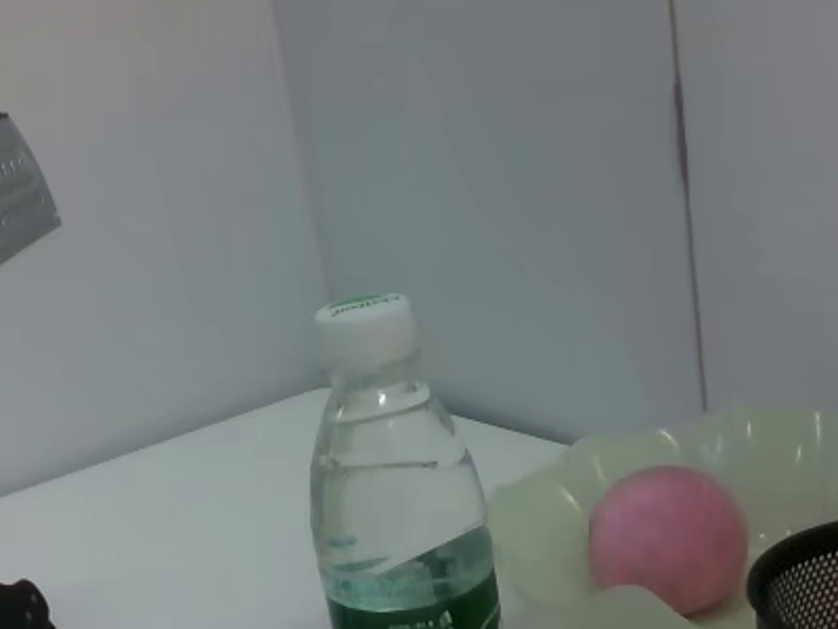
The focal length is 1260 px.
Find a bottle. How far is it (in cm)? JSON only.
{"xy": [397, 491], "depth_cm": 40.9}
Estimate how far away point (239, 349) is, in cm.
96.1
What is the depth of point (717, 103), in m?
0.59
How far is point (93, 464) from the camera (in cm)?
91.6
